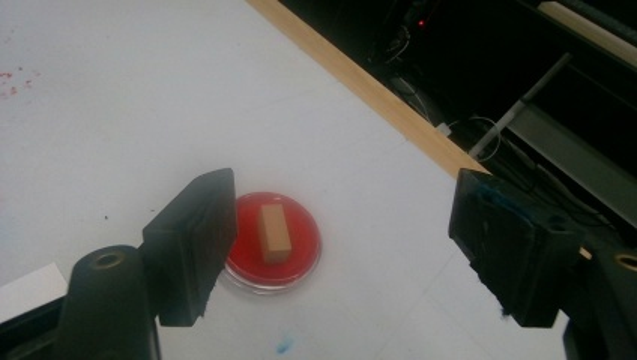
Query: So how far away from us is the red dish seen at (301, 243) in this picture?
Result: 24.0cm
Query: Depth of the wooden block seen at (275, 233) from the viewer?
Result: 21.4cm
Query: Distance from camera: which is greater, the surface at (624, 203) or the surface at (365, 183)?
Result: the surface at (624, 203)
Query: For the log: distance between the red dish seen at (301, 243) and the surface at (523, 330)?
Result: 20.4cm
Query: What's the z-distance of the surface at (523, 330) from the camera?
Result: 27.2cm
